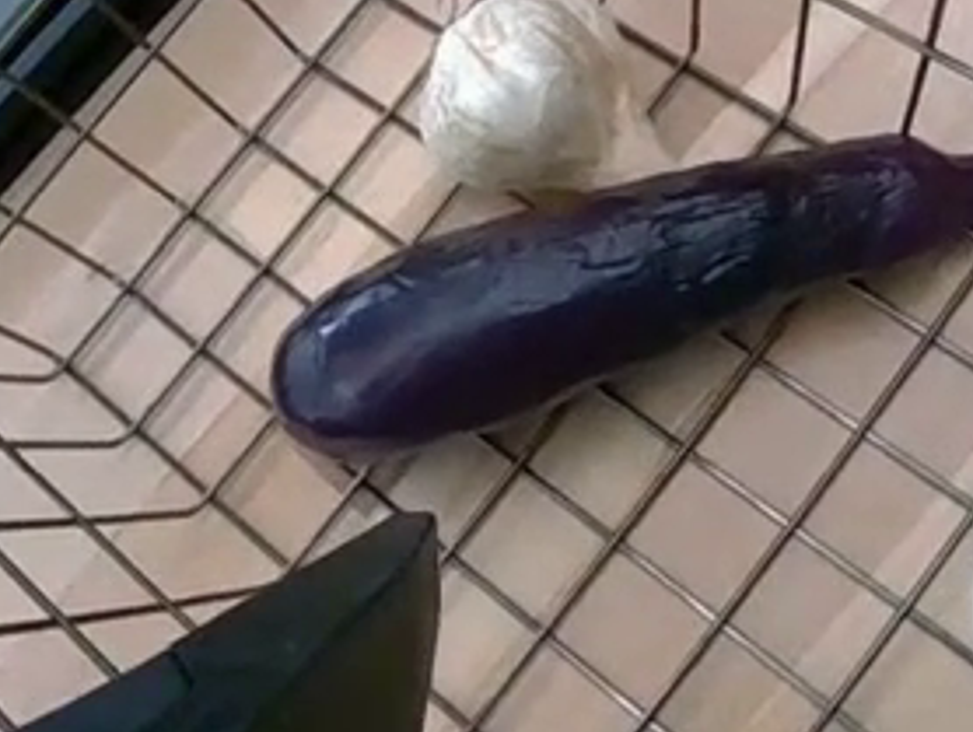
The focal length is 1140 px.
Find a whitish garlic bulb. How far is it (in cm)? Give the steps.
Position in the image: (519, 82)
Edge pixels: (417, 115), (635, 63)
Span in pixels = sqrt((635 - 417)^2 + (115 - 63)^2) = 224 px
True span ≈ 5.0 cm
Depth = focal length * true span / span in pixels = 1140 * 5.0 / 224 = 25.4 cm
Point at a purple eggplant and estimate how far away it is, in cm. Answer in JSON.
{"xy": [635, 281], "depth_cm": 22.6}
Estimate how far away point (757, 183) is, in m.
0.229
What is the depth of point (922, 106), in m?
0.263
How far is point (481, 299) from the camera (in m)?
0.226
